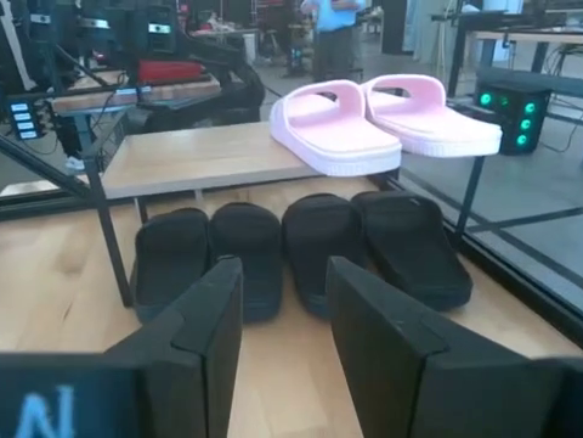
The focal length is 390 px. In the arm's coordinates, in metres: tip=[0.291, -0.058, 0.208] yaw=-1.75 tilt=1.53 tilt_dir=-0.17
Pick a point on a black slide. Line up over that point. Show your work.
Black slide: at (420, 267)
Spot straight below the gripper: below the image
Offset right in the image ≈ 0.163 m
Offset up in the image ≈ 0.282 m
Image right, in the arm's axes = (cos(yaw), sin(yaw)) = (cos(-1.75), sin(-1.75)) = (-0.178, -0.984)
Image up, in the arm's axes = (-sin(yaw), cos(yaw)) = (0.984, -0.178)
Move = offset right × image right + offset up × image up = 0.163 × (-0.178, -0.984) + 0.282 × (0.984, -0.178) = (0.248, -0.211) m
New position = tip + move = (0.291, -0.058) + (0.248, -0.211) = (0.539, -0.269) m
Length of the move = √(0.248² + (-0.211)²) = 0.326 m
Lined up before the move (within 0.02 m)? 0.326 ≥ 0.02, so no
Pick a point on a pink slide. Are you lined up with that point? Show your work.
Pink slide: at (436, 133)
Spot straight below the gripper: below the image
Offset right in the image ≈ 0.163 m
Offset up in the image ≈ 0.279 m
Image right, in the arm's axes = (cos(yaw), sin(yaw)) = (cos(-1.75), sin(-1.75)) = (-0.178, -0.984)
Image up, in the arm's axes = (-sin(yaw), cos(yaw)) = (0.984, -0.178)
Move = offset right × image right + offset up × image up = 0.163 × (-0.178, -0.984) + 0.279 × (0.984, -0.178) = (0.246, -0.210) m
New position = tip + move = (0.291, -0.058) + (0.246, -0.210) = (0.537, -0.268) m
Length of the move = √(0.246² + (-0.210)²) = 0.323 m
Lined up (within 0.02 m)? 0.323 ≥ 0.02, so no
